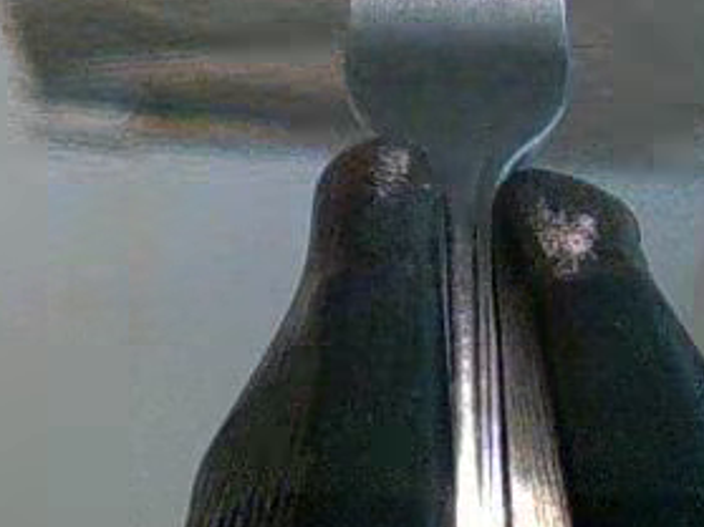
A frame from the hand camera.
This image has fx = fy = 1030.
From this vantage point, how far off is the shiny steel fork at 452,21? ~114mm.
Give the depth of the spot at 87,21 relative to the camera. ~382mm.
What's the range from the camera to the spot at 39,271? ~497mm.
